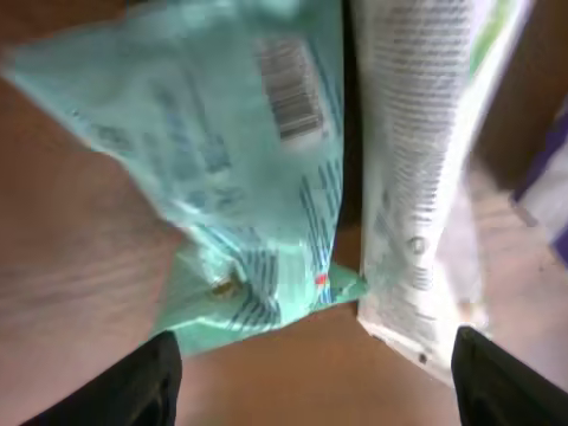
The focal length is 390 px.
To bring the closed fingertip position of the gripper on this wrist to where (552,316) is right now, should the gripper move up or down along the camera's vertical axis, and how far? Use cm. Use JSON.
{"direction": "down", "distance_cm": 2.6}

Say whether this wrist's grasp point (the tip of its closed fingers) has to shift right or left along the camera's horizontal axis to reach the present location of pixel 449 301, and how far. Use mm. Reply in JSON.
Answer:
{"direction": "right", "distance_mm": 44}

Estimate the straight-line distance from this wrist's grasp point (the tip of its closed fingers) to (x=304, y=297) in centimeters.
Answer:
3.1

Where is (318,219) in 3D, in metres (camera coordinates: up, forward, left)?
(-0.002, 0.107, -0.010)

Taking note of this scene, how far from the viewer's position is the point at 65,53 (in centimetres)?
9.5

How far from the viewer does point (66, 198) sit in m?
0.15

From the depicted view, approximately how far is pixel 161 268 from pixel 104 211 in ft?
0.11

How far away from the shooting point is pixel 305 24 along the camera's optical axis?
3.72 inches

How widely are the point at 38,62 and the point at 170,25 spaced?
3.2 centimetres

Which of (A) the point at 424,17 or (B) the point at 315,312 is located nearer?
(A) the point at 424,17

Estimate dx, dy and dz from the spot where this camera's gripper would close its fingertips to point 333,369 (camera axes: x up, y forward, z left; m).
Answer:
(-0.059, 0.131, -0.021)

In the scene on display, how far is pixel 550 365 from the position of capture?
9.35 inches

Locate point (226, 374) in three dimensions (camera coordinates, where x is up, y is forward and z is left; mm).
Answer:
(-93, 224, 32)

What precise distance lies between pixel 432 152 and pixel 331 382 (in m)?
0.19

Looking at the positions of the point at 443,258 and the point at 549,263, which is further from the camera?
the point at 549,263

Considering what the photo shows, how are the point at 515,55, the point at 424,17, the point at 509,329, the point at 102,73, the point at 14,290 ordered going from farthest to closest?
the point at 509,329
the point at 14,290
the point at 515,55
the point at 102,73
the point at 424,17

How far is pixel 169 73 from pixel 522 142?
13.0cm

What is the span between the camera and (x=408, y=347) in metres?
0.14

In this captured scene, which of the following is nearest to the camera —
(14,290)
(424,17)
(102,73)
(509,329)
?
(424,17)

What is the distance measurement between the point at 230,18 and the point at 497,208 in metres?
0.13

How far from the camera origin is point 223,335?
0.452 feet

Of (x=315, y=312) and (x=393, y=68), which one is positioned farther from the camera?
(x=315, y=312)

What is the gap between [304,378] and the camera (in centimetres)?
23.0

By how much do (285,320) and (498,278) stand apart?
0.402 ft

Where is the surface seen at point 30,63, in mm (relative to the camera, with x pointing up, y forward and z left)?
(35, 96, 60)

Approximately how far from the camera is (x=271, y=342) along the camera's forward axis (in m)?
0.21

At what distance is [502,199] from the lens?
0.16 meters
